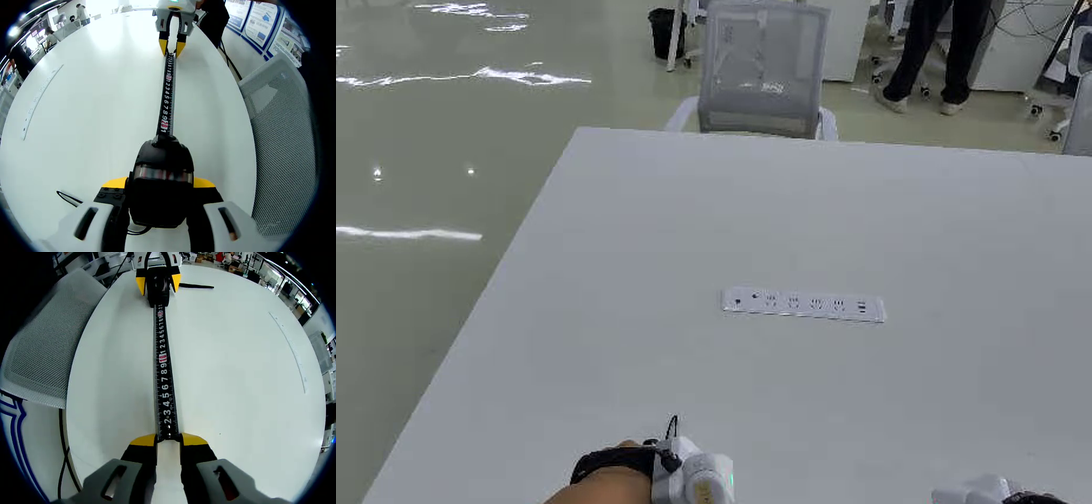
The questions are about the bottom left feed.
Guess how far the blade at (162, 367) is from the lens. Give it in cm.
14.5 cm
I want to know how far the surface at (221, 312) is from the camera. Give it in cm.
18.9 cm
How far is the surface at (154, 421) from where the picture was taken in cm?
13.1 cm
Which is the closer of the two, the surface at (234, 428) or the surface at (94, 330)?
the surface at (234, 428)
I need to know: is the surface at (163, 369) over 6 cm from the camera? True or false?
true
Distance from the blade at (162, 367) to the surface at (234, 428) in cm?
13.1 cm
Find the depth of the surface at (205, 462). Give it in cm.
5.3 cm
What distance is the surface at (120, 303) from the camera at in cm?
21.0 cm
